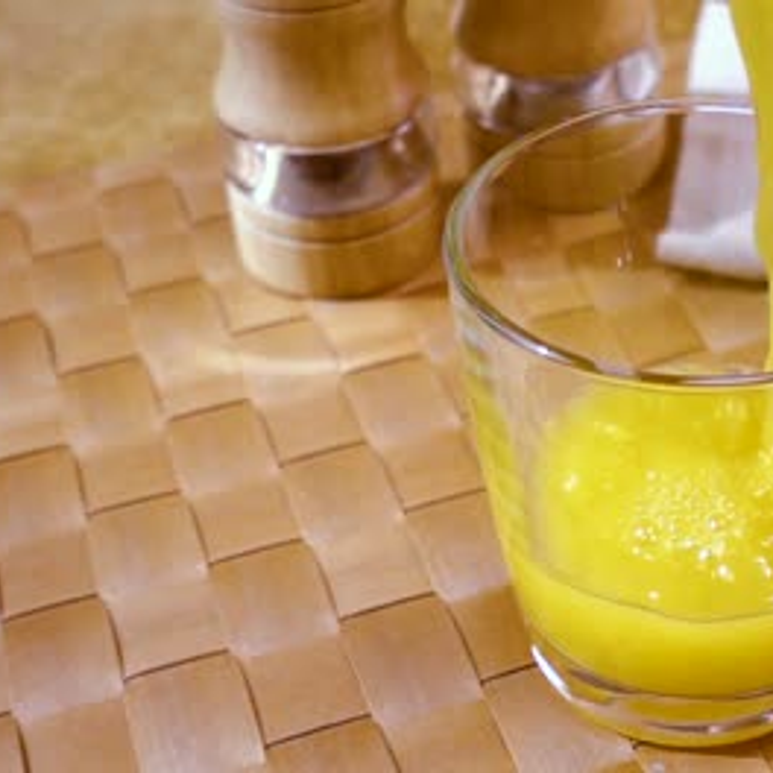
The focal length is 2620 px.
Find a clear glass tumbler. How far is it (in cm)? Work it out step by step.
Location: (686, 405)
Edge pixels: (692, 101), (698, 745)
Size in the image = sqrt((698 - 692)^2 + (745 - 101)^2) = 644 px
True size: about 11.1 cm
Depth = focal length * true size / size in the image = 2620 * 11.1 / 644 = 45.2 cm
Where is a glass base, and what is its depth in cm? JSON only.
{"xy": [686, 710], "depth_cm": 44.4}
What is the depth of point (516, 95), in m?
0.555
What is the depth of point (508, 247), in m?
0.486
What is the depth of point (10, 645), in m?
0.466
